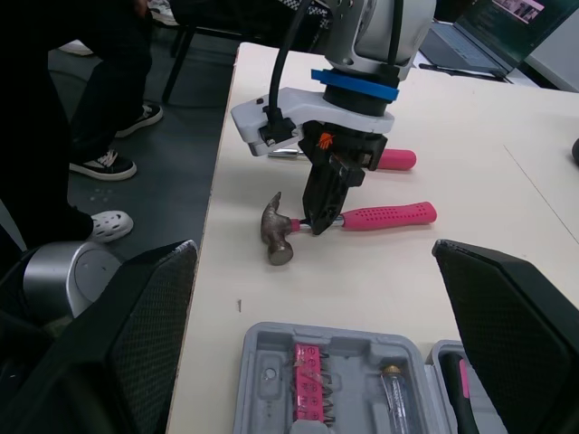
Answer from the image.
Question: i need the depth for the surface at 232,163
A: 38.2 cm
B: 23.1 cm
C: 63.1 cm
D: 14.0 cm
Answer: A

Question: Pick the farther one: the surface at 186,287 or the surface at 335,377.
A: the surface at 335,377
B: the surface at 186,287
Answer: A

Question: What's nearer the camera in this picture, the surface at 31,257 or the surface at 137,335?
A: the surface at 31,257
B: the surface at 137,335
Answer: B

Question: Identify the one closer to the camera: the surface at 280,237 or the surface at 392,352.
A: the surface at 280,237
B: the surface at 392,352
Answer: B

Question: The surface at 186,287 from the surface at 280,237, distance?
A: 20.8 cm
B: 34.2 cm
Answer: A

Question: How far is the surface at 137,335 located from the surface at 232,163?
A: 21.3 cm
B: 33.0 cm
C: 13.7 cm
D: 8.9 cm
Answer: B

